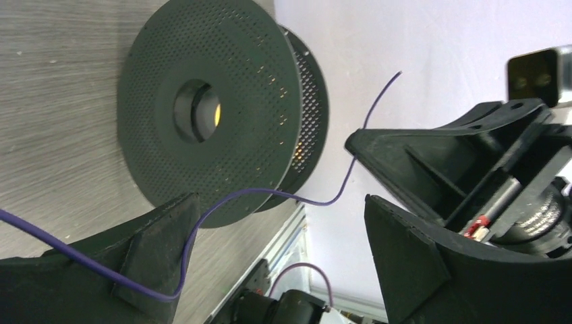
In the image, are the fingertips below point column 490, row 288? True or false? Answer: false
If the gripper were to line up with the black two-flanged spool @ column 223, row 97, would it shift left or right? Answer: left
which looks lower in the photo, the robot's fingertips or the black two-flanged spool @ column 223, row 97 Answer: the robot's fingertips
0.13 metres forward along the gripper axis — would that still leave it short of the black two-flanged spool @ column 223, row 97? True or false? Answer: false
